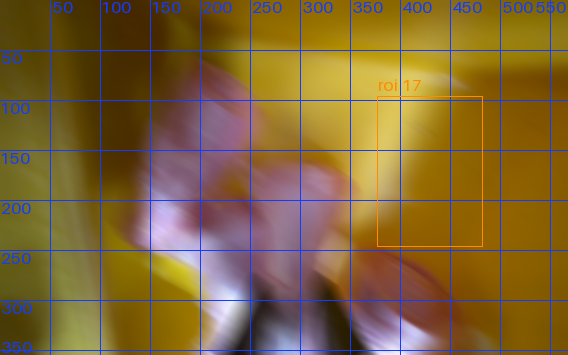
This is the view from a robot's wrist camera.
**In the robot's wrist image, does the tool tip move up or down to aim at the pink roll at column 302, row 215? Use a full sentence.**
In the wrist camera image, pointing straight at the pink roll at column 302, row 215 requires the gripper to move up.

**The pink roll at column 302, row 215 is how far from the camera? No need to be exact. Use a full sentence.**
The distance between the lens and the pink roll at column 302, row 215 is 3 inches.

